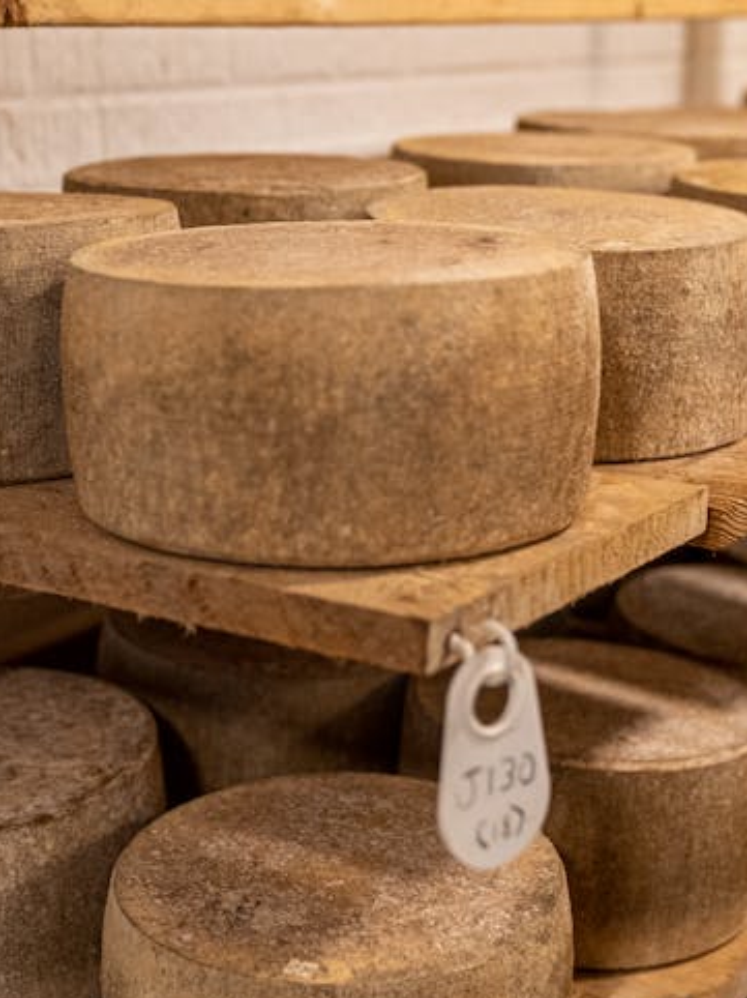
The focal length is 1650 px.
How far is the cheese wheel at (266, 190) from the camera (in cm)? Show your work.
Edge pixels: (63, 190), (426, 176)
True size ≈ 32.9 cm
Size in pixels = sqrt((426 - 63)^2 + (190 - 176)^2) = 363 px
Distance from the camera = focal length * true size / size in pixels = 1650 * 32.9 / 363 = 149.5 cm
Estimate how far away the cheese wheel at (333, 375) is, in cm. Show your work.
Edge pixels: (61, 396), (601, 396)
True size ≈ 33.0 cm
Size in pixels = 601 - 61 = 540 px
Distance from the camera = focal length * true size / size in pixels = 1650 * 33.0 / 540 = 100.8 cm
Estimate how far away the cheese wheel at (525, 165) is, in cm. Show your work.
Edge pixels: (390, 154), (695, 161)
True size ≈ 32.2 cm
Size in pixels = sqrt((695 - 390)^2 + (161 - 154)^2) = 305 px
Distance from the camera = focal length * true size / size in pixels = 1650 * 32.2 / 305 = 174.2 cm
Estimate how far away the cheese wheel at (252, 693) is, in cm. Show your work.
Edge pixels: (97, 672), (399, 729)
True size ≈ 29.1 cm
Size in pixels = sqrt((399 - 97)^2 + (729 - 672)^2) = 307 px
Distance from the camera = focal length * true size / size in pixels = 1650 * 29.1 / 307 = 156.4 cm
